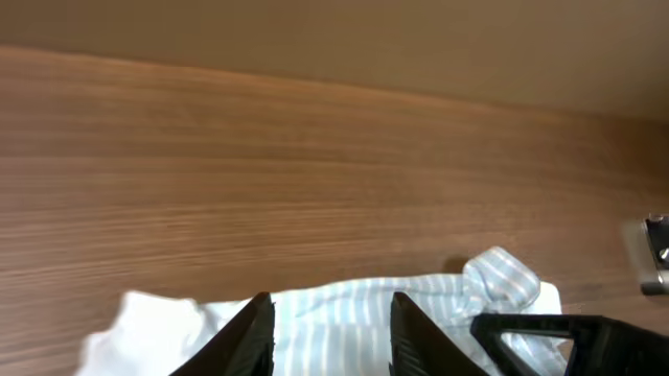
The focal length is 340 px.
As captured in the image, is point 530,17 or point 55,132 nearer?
point 55,132

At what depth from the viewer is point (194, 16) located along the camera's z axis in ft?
0.821

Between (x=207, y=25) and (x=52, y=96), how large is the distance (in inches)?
4.65

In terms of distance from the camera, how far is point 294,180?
0.259 meters

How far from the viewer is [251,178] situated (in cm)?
24.8

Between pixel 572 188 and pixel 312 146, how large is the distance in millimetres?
295

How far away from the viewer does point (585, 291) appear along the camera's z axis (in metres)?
0.295

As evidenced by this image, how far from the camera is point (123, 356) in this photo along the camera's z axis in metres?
0.169

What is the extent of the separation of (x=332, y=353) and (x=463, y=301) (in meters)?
0.104

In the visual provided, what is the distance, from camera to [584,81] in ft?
1.341

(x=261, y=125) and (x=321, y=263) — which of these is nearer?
(x=321, y=263)

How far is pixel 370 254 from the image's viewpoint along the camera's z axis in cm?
24.6

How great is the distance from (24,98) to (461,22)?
34.1cm

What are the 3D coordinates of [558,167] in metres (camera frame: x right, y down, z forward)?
(0.254, -0.024, 0.382)

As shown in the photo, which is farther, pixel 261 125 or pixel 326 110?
pixel 326 110

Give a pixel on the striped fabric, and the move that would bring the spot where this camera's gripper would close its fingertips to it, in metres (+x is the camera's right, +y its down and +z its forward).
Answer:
(501, 282), offset (0.119, 0.033, 0.146)

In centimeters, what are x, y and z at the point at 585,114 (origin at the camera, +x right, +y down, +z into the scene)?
(35.3, -10.5, 47.3)

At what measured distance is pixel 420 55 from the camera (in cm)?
32.5
